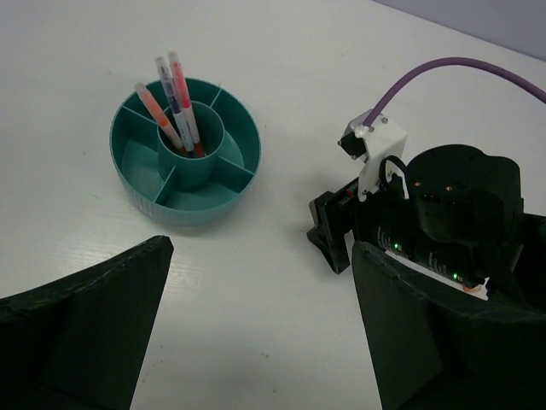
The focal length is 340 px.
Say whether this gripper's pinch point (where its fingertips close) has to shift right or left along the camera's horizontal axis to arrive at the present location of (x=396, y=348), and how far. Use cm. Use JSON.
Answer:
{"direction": "right", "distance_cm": 4.1}

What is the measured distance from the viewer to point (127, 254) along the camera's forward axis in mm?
118

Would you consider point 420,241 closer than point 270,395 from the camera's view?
Yes

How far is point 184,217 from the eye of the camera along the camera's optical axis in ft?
1.100

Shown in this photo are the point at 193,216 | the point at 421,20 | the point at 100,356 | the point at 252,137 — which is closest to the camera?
the point at 100,356

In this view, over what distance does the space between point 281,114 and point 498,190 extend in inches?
12.88

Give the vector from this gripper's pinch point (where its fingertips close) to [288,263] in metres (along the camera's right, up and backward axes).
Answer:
(0.026, -0.054, -0.281)

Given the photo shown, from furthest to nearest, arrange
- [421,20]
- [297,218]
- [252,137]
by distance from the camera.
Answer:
[421,20]
[297,218]
[252,137]

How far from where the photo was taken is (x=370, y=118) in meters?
0.309

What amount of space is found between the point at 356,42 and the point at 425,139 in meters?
0.204

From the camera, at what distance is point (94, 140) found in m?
0.399

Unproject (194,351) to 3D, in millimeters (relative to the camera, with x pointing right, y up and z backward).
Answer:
(-88, -159, -372)

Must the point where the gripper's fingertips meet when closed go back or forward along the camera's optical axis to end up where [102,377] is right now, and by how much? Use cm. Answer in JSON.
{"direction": "back", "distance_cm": 5.6}

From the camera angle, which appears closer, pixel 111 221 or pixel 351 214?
pixel 351 214

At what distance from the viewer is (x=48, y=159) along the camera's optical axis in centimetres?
37.9

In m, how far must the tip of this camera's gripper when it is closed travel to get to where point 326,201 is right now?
0.195

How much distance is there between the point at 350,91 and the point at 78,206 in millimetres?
422

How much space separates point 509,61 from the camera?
0.688m

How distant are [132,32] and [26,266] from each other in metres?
0.325

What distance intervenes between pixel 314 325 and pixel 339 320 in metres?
0.035

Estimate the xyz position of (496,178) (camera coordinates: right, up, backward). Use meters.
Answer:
(0.147, 0.019, -0.218)

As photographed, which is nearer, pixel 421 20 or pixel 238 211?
pixel 238 211

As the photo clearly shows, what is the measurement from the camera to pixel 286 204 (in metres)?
0.451

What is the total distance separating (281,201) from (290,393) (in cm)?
23.4

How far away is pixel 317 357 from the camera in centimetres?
41.0

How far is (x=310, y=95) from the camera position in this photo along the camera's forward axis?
0.512m

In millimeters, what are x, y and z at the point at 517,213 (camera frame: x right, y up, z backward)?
(183, -4, -249)
